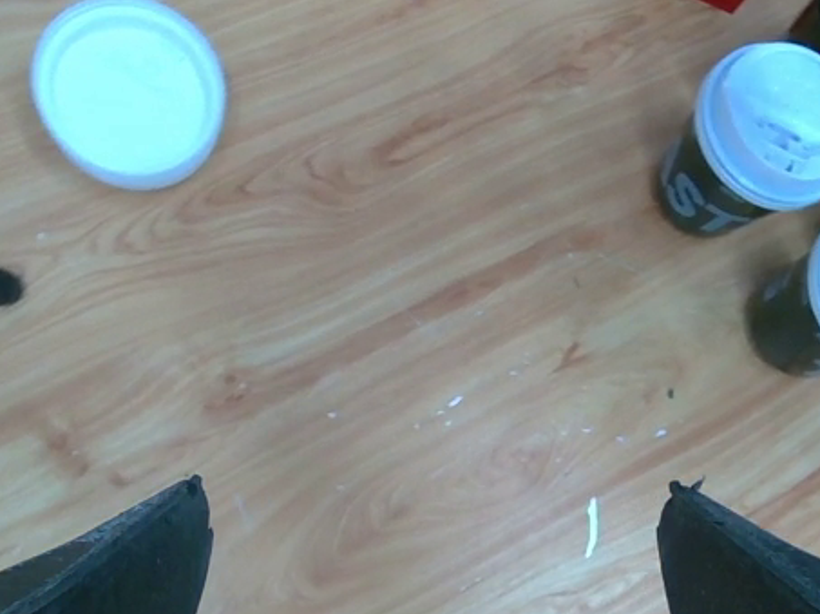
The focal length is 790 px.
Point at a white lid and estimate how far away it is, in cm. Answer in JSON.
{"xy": [125, 62], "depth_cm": 40.0}
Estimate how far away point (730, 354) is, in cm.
48.5
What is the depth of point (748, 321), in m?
0.491
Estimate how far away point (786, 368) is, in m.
0.476
